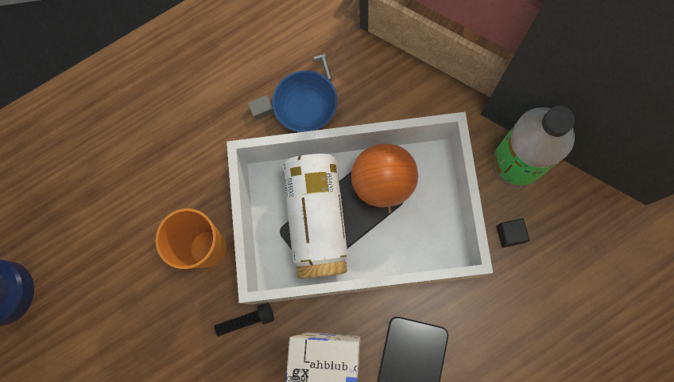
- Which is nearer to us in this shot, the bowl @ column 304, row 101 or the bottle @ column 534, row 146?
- The bottle is nearer.
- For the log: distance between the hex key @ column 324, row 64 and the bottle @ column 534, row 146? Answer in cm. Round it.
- Roughly 32 cm.
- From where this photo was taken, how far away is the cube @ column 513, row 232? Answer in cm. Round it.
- It's 73 cm away.
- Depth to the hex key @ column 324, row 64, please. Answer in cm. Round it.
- Estimated at 82 cm.
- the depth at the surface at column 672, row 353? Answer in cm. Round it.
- 72 cm.
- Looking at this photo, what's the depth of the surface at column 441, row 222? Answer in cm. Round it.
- The depth is 77 cm.
